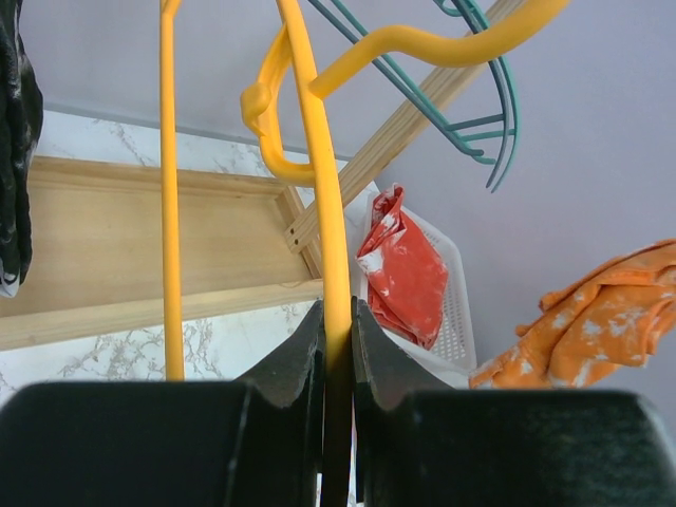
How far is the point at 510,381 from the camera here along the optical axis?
57.6cm

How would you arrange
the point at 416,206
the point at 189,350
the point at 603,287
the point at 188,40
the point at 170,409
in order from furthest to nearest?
1. the point at 416,206
2. the point at 188,40
3. the point at 189,350
4. the point at 603,287
5. the point at 170,409

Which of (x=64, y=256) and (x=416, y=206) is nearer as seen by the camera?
(x=64, y=256)

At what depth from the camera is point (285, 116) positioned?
0.91 metres

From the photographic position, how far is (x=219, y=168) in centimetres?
78.5

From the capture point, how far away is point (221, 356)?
581mm

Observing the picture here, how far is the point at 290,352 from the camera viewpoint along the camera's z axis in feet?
0.32

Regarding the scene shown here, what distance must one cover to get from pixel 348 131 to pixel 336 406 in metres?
1.00

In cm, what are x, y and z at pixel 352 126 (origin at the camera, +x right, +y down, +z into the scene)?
(2.0, -32.1, 102.7)

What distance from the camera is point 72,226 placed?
54.7 centimetres

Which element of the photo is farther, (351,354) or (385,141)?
(385,141)

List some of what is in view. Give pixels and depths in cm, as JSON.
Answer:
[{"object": "white basket", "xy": [455, 305], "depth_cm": 85.7}]

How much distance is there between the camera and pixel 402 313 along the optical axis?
26.62 inches

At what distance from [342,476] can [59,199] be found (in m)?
0.61

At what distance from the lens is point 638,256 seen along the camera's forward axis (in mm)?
508

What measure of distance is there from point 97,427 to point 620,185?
0.91 metres

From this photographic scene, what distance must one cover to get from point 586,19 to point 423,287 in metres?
0.61

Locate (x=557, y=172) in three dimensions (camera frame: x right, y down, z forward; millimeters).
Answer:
(435, -169, 839)
